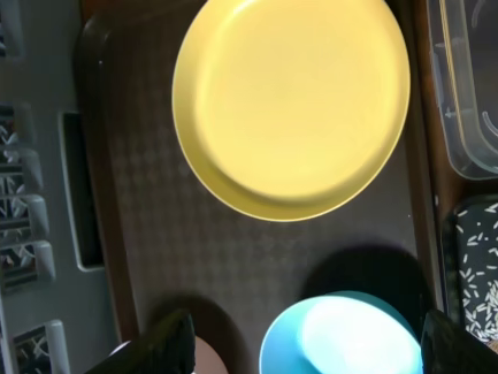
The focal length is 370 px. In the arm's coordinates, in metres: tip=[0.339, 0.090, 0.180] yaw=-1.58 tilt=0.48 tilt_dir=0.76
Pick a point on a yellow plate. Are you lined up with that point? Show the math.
Yellow plate: at (290, 88)
Spot straight below the gripper: (394, 233)
Error right in the image ≈ -0.079 m
Error up in the image ≈ 0.107 m
Image right, in the arm's axes = (cos(yaw), sin(yaw)) = (cos(-1.58), sin(-1.58)) = (-0.009, -1.000)
Image up, in the arm's axes = (-sin(yaw), cos(yaw)) = (1.000, -0.009)
Move = error right * image right + error up * image up = -0.079 * (-0.009, -1.000) + 0.107 * (1.000, -0.009) = (0.108, 0.078) m
Goal = tip + move = (0.339, 0.090) + (0.108, 0.078) = (0.447, 0.168) m
Distance to move = sqrt(0.108^2 + 0.078^2) = 0.133 m
Lined up (within 0.02 m)? 0.133 >= 0.02, so no
